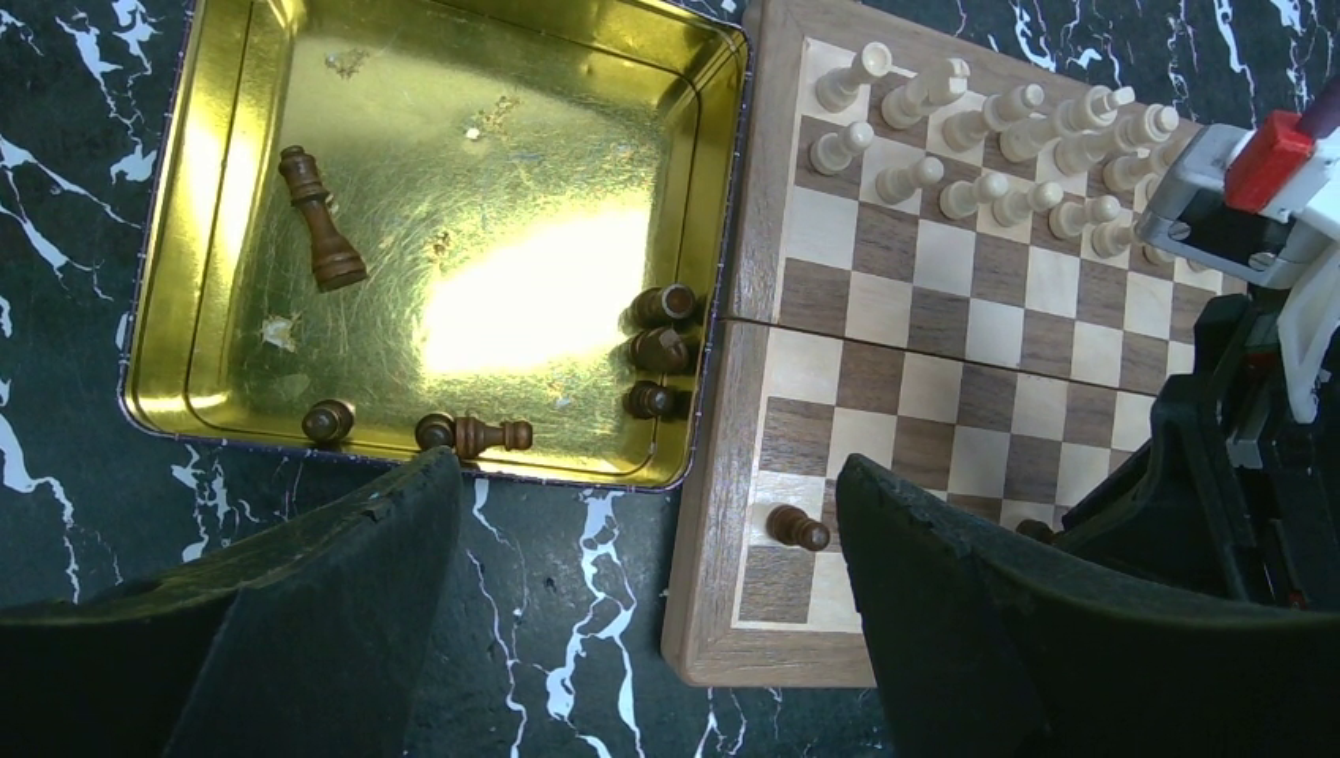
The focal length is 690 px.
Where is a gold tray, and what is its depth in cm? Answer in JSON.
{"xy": [514, 125], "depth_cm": 26.3}
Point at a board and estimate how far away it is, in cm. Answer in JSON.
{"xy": [956, 348], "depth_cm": 29.8}
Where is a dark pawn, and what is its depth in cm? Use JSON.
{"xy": [794, 528], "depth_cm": 26.4}
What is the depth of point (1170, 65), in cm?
37.3
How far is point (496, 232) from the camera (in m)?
0.261
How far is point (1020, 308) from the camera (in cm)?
30.9
